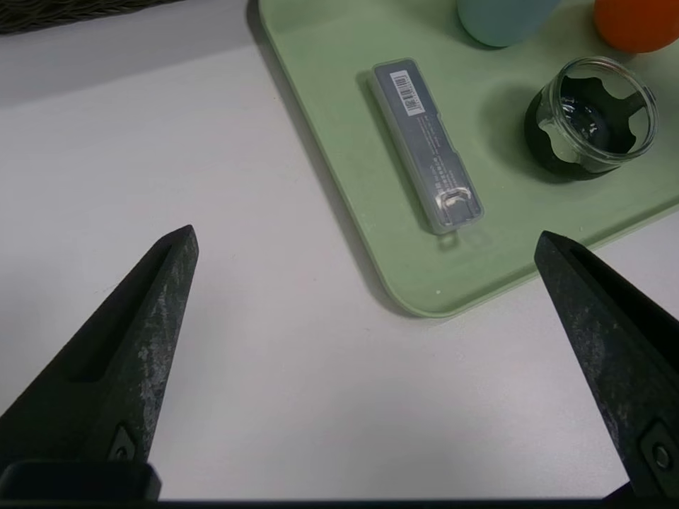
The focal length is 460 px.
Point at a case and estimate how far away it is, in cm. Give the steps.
Position in the image: (426, 144)
Edge pixels: (389, 62), (460, 226)
Size in the image = √((460 − 389)² + (226 − 62)²) = 179 px
True size ≈ 12.4 cm
Distance = focal length × true size / size in the image = 460 × 12.4 / 179 = 31.9 cm
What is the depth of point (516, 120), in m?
0.339
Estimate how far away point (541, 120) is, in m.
0.304
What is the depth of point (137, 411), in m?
0.083
